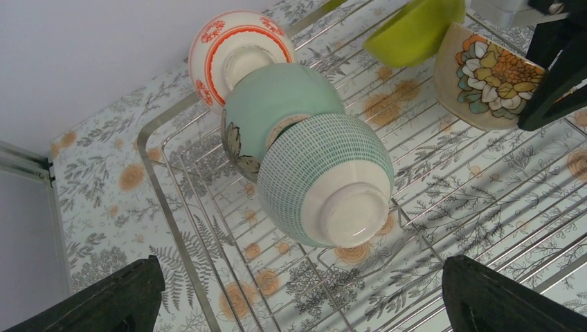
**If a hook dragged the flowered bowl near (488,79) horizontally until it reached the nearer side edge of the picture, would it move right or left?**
right

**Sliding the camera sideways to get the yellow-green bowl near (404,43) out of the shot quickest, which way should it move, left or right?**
left

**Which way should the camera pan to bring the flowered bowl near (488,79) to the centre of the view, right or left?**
right

